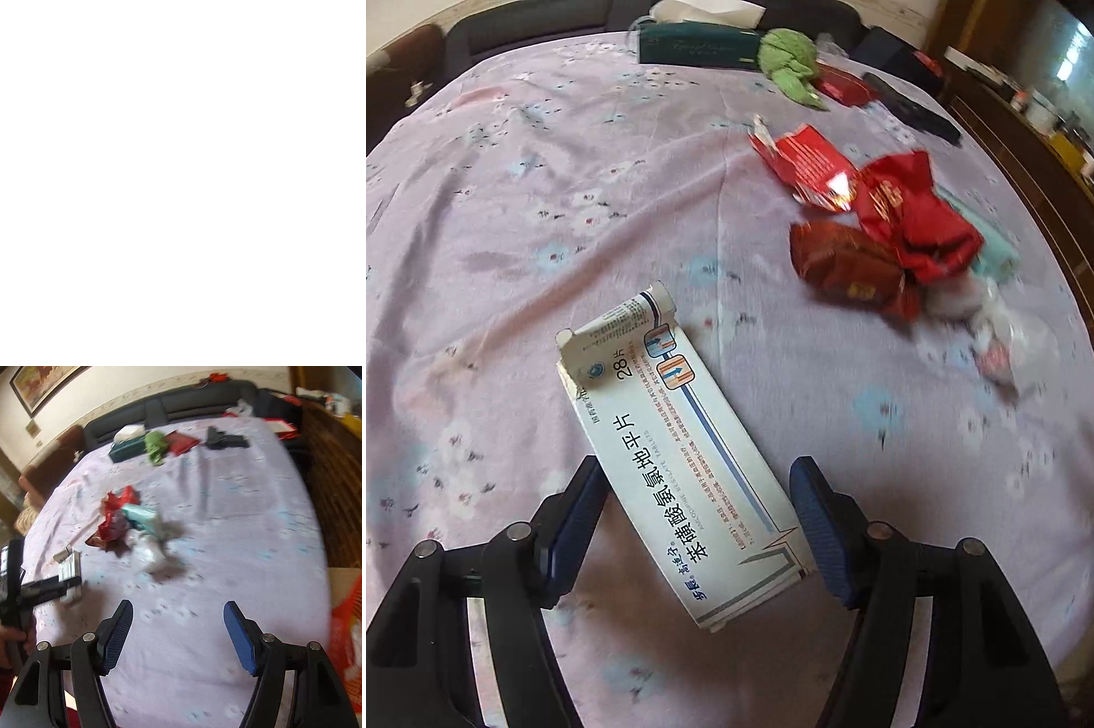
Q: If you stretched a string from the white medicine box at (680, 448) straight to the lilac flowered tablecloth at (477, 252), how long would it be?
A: About 15.8 cm
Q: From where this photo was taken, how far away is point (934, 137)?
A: About 32.2 cm
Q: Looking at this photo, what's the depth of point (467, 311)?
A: About 13.4 cm
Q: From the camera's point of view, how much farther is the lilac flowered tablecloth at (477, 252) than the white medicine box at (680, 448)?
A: About 2.5 cm
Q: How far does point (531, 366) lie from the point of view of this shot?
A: About 13.0 cm
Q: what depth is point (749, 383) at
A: About 14.4 cm
